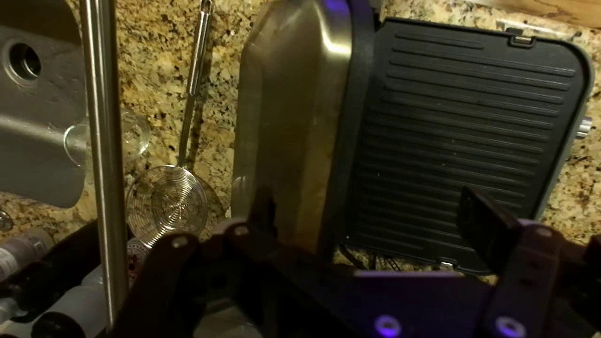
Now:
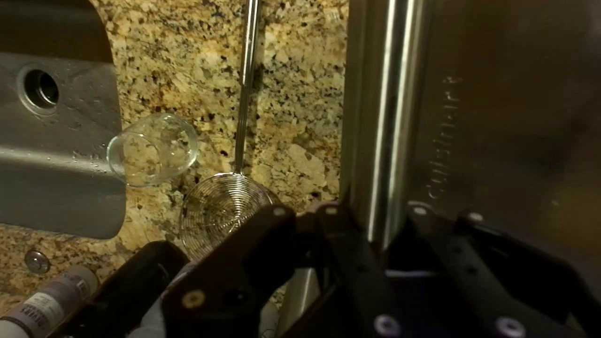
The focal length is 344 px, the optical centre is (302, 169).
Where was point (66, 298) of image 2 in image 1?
[22, 254]
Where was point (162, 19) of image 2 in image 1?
[127, 27]
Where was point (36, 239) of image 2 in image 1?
[3, 200]
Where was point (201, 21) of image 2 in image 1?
[160, 35]
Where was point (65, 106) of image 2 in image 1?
[45, 80]
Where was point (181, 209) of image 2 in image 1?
[132, 190]
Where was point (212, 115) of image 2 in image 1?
[164, 114]
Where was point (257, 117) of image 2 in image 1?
[201, 121]
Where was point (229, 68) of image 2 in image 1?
[181, 77]
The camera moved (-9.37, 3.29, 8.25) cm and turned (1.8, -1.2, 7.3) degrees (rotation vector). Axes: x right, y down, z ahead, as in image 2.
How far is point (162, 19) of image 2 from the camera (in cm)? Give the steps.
Match in image 1: (127, 27)
Lens distortion: small
With the camera's turn undone = (127, 27) rotated by (-1.8, 1.2, -7.3) degrees = (122, 63)
Parallax in y = 63 - 19 = 44 px
Pixels from centre = 63 - 169 = -106 px
Depth = (focal length * move down - pixels from centre * move ahead) / parallax = (344 * 3.29 - (-106) * 8.25) / 44 = (1131.76 - (-874.5)) / 44 = 2006.26 / 44 = 45.6 cm
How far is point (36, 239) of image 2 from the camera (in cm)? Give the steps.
Match in image 1: (3, 200)
Lens distortion: small
With the camera's turn undone = (3, 200) rotated by (-1.8, 1.2, -7.3) degrees = (21, 247)
Parallax in x = 21 - 36 = -15 px
Pixels from centre = 21 - 302 = -281 px
Depth = (focal length * move right - pixels from centre * move ahead) / parallax = (344 * (-9.37) - (-281) * 8.25) / (-15) = (-3223.28 - (-2318.25)) / (-15) = -905.03 / (-15) = 60.3 cm
